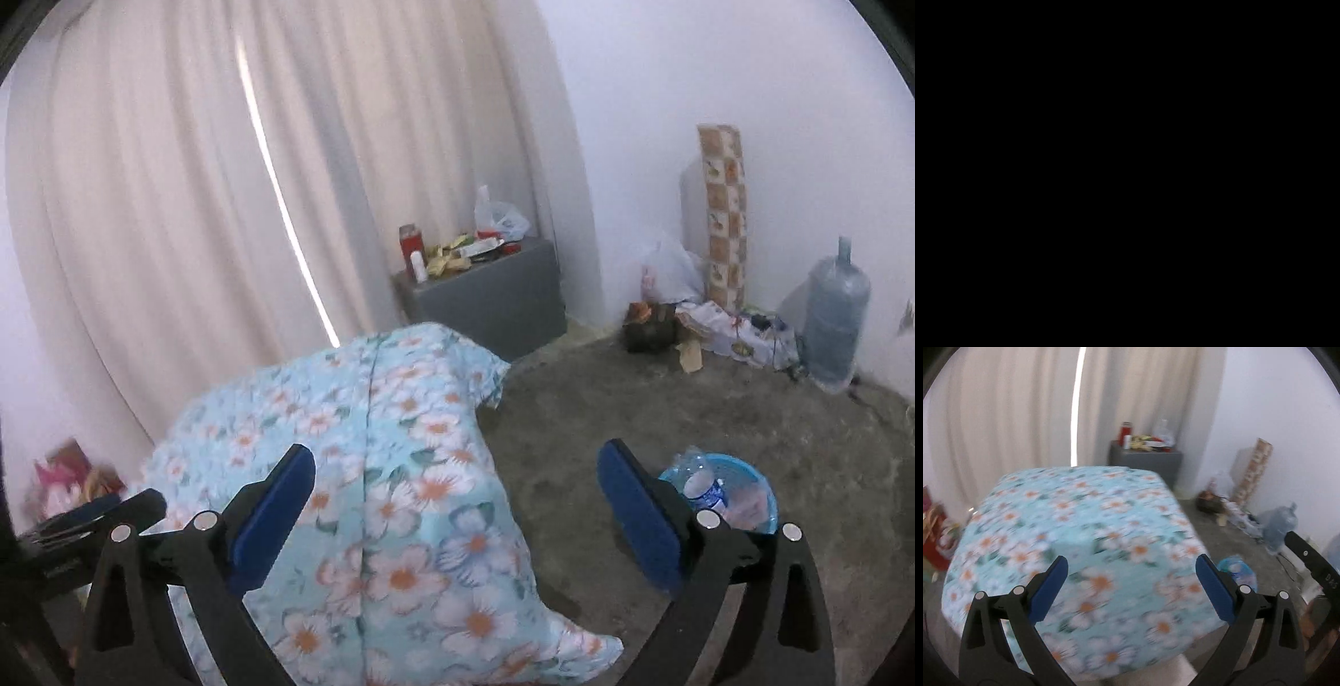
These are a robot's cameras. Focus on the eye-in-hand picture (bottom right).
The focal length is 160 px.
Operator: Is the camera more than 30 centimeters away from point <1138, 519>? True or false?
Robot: true
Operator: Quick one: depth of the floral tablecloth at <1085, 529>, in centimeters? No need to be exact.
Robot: around 35 centimeters
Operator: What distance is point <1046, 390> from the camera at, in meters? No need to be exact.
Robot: around 0.76 meters
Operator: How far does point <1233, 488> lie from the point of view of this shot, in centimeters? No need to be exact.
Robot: around 139 centimeters
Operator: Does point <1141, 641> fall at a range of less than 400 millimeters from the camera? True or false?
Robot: true
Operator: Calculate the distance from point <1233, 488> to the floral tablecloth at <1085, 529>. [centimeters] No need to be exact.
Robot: around 158 centimeters
